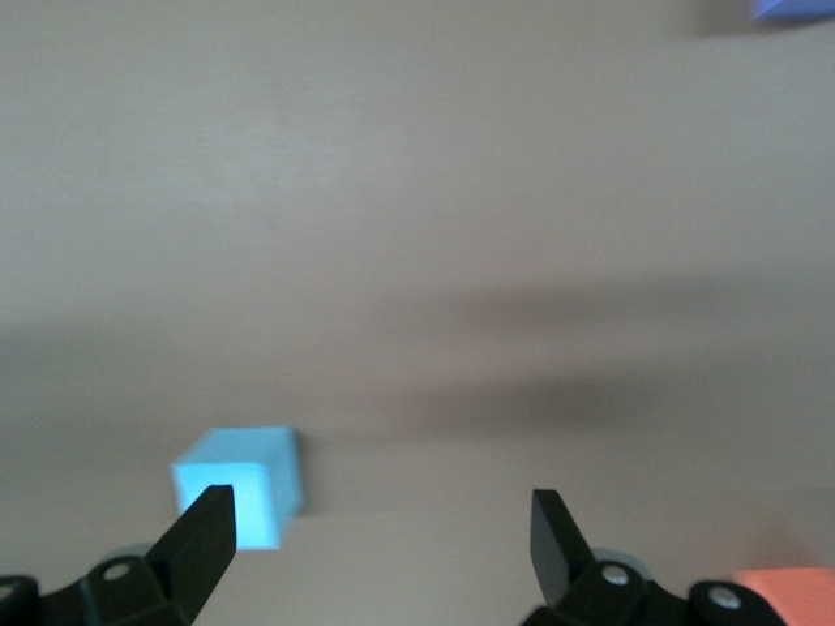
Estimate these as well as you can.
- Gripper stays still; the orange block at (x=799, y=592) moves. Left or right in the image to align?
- left
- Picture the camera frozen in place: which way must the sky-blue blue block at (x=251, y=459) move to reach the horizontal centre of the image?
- right
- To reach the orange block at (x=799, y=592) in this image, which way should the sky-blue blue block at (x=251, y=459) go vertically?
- down
